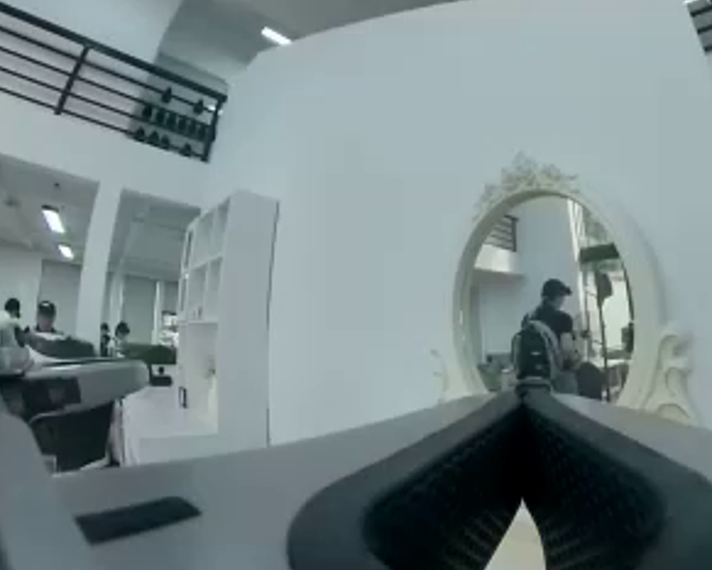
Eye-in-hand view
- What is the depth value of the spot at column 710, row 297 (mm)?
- 462 millimeters from the camera.
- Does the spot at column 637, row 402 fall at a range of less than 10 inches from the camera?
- no
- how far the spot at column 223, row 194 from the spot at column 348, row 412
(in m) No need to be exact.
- I'd say 2.26 meters.
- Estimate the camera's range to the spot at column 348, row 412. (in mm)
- Maybe 1356 millimeters.
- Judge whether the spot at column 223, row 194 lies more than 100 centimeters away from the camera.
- yes
